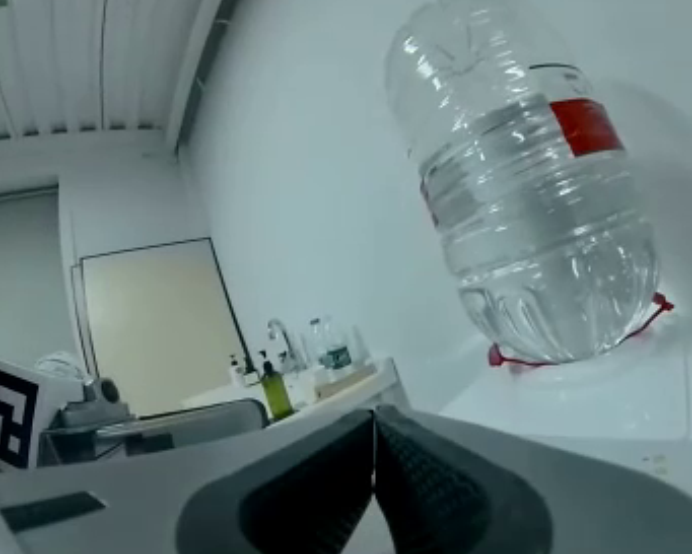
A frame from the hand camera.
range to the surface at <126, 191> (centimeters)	199
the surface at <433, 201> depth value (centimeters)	33
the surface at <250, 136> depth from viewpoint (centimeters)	133
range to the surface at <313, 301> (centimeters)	115
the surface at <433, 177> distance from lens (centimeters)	32
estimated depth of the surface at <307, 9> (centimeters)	86
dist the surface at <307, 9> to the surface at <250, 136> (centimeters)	63
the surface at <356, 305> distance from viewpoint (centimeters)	96
